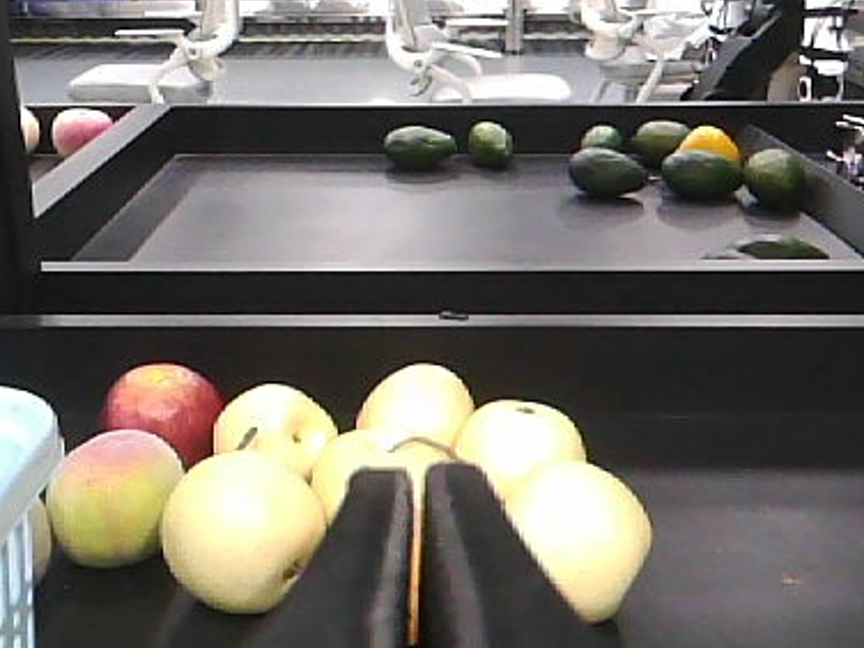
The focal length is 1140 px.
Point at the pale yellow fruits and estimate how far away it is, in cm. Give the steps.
Location: (242, 531)
Opposite edges: (193, 594), (282, 466)
Span in the image = √((282 − 193)² + (594 − 466)²) = 156 px
Real span ≈ 7.8 cm
Depth = focal length × real span ÷ span in the image = 1140 × 7.8 ÷ 156 = 57.0 cm
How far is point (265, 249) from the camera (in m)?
1.185
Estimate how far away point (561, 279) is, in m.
0.909
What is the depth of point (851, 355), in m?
0.808
